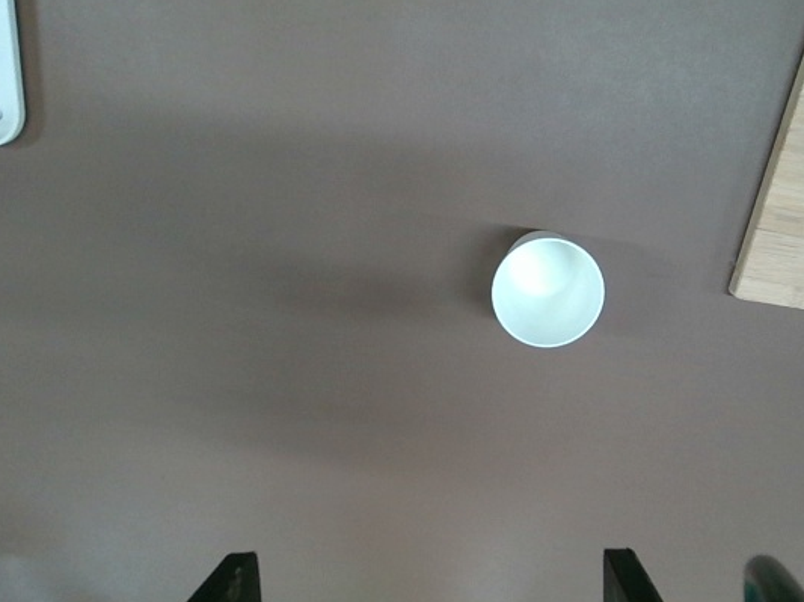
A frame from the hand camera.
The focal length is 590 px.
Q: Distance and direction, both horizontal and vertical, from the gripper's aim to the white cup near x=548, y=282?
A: right: 7.6 cm, up: 7.5 cm
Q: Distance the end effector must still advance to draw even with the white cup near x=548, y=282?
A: 30.5 cm
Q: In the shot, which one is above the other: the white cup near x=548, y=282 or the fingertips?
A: the white cup near x=548, y=282
